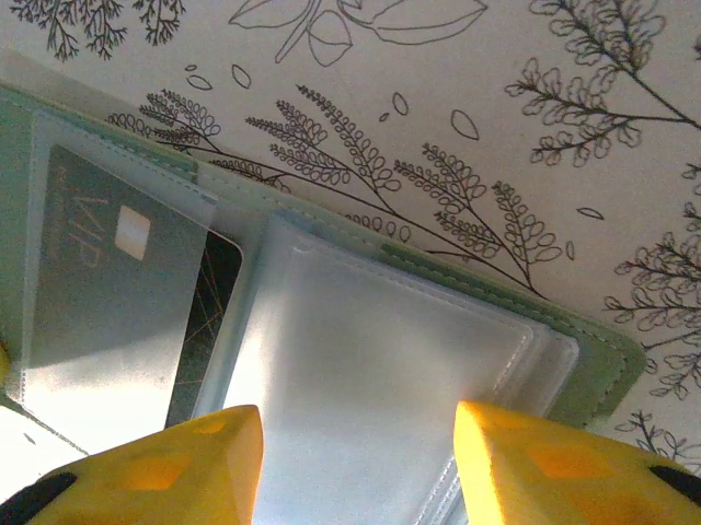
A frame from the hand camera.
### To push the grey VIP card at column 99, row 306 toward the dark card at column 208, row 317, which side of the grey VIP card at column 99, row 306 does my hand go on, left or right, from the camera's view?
left

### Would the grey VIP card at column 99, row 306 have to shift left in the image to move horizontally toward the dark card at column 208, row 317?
no

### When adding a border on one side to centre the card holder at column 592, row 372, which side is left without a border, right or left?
left

